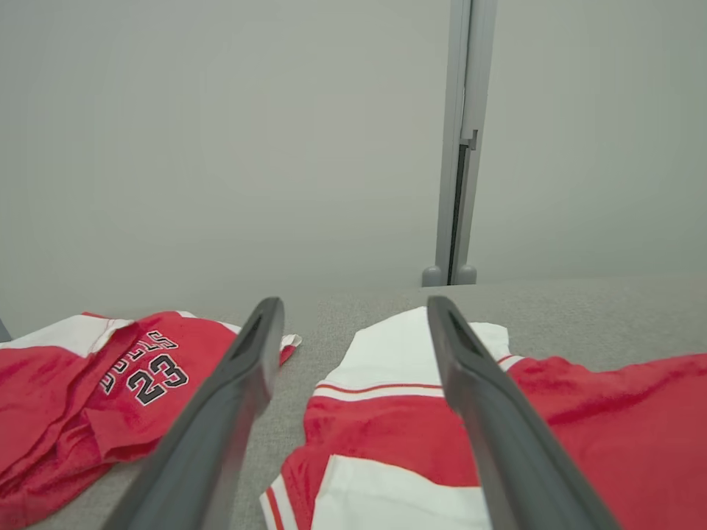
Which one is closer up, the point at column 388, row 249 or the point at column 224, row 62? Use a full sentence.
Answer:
Of the point at column 388, row 249 and the point at column 224, row 62, the lower depth value goes to the point at column 224, row 62.
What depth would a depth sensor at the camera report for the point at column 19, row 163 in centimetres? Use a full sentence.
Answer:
The distance between the lens and the point at column 19, row 163 is 64.3 cm.
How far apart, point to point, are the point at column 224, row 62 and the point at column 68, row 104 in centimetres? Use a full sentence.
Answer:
Measured in 3D, the distance from the point at column 224, row 62 to the point at column 68, row 104 is 27.4 cm.
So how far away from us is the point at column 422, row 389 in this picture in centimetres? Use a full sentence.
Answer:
The distance from the camera to the point at column 422, row 389 is 25.2 cm.
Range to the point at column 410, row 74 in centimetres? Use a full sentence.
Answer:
The point at column 410, row 74 is at a depth of 60.9 cm.
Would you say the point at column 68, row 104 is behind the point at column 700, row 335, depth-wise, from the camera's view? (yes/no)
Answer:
Yes.
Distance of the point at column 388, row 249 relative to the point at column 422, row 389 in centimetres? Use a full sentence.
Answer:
The distance separating the point at column 422, row 389 and the point at column 388, row 249 is roughly 50.4 cm.
